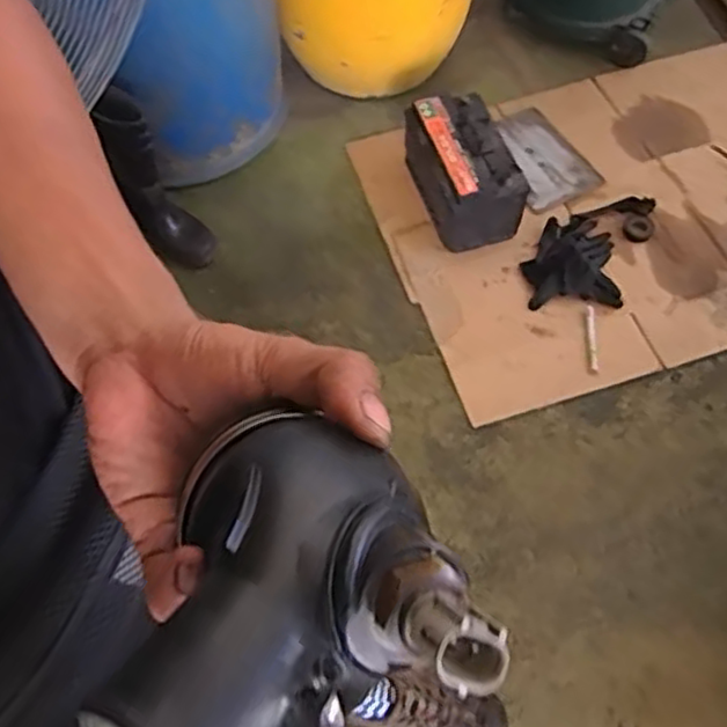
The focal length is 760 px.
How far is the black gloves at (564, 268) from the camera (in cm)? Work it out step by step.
Edges: (549, 218), (621, 307)
Actual span: about 24.1 cm
Span in the image = sqrt((621 - 549)^2 + (307 - 218)^2) = 114 px
Depth = focal length * actual span / span in the image = 760 * 24.1 / 114 = 160.7 cm
